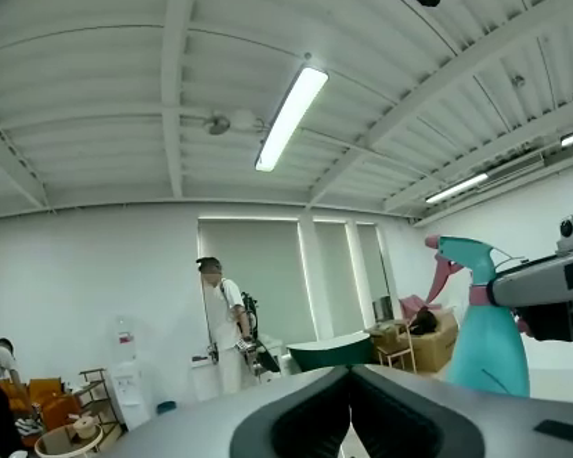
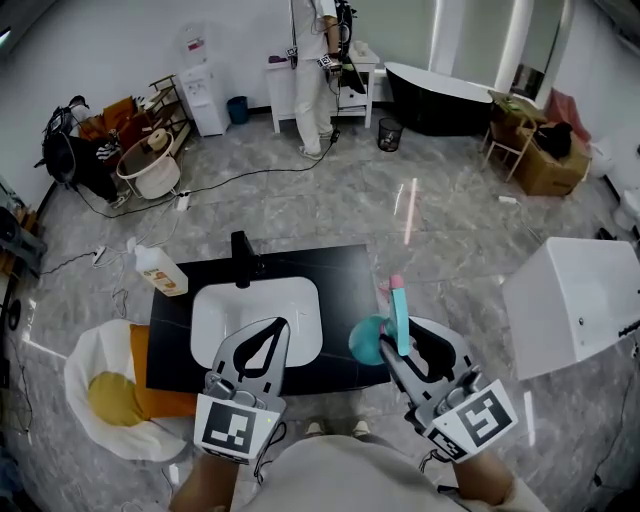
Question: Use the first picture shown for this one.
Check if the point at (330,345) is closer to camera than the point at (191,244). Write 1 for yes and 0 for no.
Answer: 1

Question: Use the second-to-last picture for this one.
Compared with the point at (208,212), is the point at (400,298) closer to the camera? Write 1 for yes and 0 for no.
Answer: 0

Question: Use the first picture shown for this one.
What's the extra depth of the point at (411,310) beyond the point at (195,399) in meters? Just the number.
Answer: 1.27

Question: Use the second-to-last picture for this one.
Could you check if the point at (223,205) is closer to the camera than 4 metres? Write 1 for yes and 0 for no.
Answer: 1

